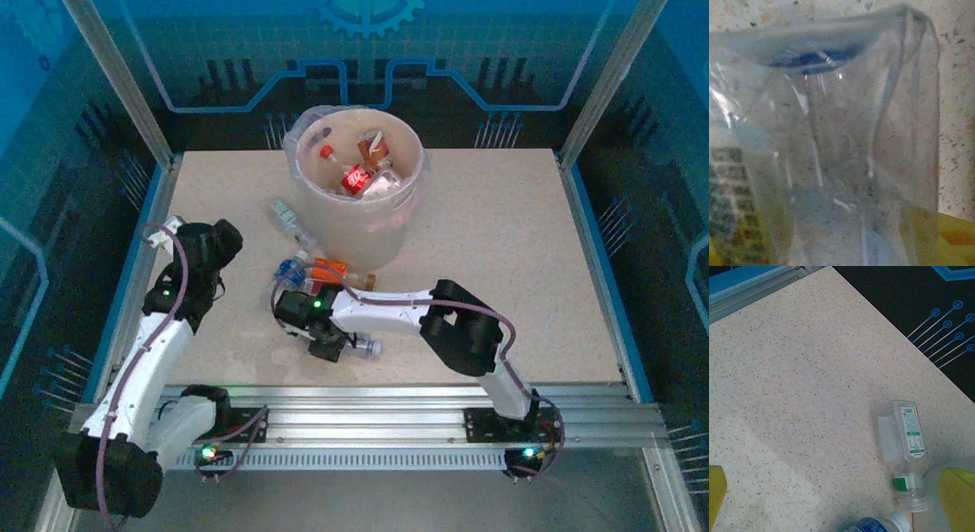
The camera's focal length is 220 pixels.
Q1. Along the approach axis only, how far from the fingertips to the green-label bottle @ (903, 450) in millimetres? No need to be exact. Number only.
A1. 176

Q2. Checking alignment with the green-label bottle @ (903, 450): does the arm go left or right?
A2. right

